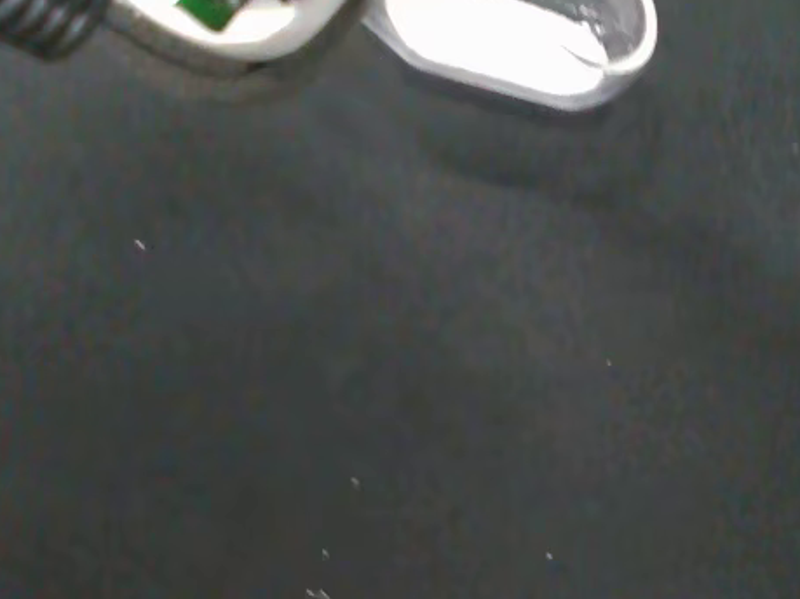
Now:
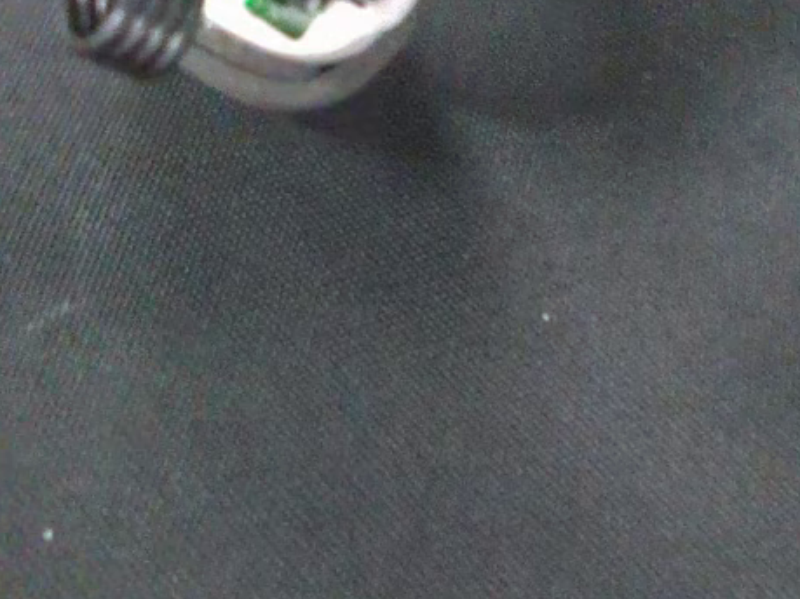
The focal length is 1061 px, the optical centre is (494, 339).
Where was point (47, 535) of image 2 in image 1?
[353, 482]
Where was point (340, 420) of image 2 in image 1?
[498, 421]
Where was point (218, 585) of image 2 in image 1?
[441, 509]
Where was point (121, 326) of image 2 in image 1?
[379, 369]
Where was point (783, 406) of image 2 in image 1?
[748, 413]
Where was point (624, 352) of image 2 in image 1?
[656, 382]
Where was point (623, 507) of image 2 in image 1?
[655, 470]
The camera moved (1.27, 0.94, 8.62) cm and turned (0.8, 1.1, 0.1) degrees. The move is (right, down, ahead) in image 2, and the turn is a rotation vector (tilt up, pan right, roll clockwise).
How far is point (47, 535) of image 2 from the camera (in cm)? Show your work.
In image 1: (353, 482)
Lens distortion: small
With the camera's turn undone = (353, 482) rotated by (-0.8, -1.1, -0.1) degrees = (332, 498)
Shift in x = 332 - 47 = 285 px
Pixels from centre = 332 - 494 = -162 px
Depth = (focal length · move right - pixels from centre · move ahead) / shift = (1061 · 1.27 - (-162) · 8.62) / 285 = (1347.47 - (-1396.44)) / 285 = 2743.91 / 285 = 9.6 cm
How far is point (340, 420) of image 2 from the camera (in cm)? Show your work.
In image 1: (498, 421)
Lens distortion: small
With the camera's turn undone = (498, 421) rotated by (-0.8, -1.1, -0.1) degrees = (478, 436)
Shift in x = 478 - 340 = 138 px
Pixels from centre = 478 - 494 = -16 px
Depth = (focal length · move right - pixels from centre · move ahead) / shift = (1061 · 1.27 - (-16) · 8.62) / 138 = (1347.47 - (-137.92)) / 138 = 1485.39 / 138 = 10.8 cm
